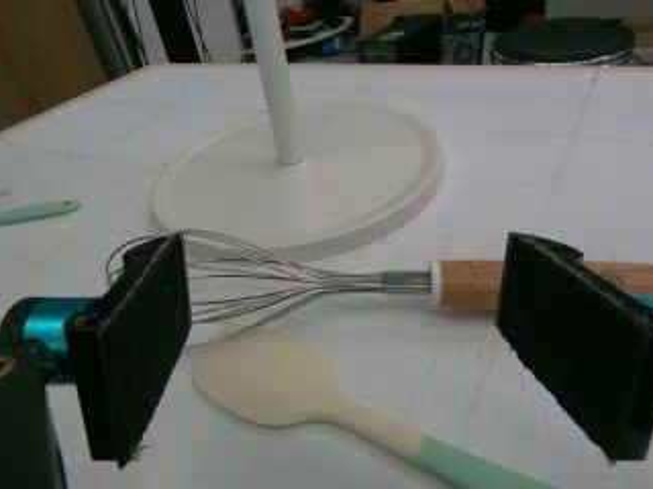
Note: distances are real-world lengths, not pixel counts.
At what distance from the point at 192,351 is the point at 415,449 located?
0.109m

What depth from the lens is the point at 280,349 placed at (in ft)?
0.655

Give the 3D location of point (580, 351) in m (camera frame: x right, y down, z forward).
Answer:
(0.042, 0.018, 0.076)

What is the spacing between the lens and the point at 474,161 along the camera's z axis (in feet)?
1.001

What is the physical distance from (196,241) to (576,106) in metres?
0.298

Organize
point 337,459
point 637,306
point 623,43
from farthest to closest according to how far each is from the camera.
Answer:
point 623,43 > point 337,459 > point 637,306

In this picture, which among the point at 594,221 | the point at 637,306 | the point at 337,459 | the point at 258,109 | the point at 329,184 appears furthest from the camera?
the point at 258,109

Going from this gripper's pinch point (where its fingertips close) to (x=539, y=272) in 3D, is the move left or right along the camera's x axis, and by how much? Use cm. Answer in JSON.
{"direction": "right", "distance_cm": 3.9}

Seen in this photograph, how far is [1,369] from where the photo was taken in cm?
6.1

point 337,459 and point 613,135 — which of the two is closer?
point 337,459

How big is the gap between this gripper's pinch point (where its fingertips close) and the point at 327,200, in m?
0.161

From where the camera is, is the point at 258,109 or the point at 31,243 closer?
the point at 31,243

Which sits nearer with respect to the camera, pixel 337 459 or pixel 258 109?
pixel 337 459

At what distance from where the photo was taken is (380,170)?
0.951ft

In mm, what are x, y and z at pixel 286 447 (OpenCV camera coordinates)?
(-15, 75, 163)

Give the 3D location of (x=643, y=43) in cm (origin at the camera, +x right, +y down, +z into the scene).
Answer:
(139.6, -88.8, 203.6)

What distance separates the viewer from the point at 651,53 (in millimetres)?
1987

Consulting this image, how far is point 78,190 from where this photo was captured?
36.2cm

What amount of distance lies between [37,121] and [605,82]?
622mm

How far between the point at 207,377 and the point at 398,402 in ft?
0.271

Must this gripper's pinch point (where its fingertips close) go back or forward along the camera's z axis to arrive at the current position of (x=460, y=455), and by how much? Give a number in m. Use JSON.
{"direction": "forward", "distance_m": 0.038}

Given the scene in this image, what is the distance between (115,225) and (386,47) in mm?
1528

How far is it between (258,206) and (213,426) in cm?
14.2

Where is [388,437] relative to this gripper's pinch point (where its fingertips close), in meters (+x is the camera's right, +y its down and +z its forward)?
(0.020, 0.063, 0.047)

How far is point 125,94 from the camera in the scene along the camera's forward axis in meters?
0.572

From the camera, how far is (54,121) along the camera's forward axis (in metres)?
0.532

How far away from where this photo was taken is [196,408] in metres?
0.181
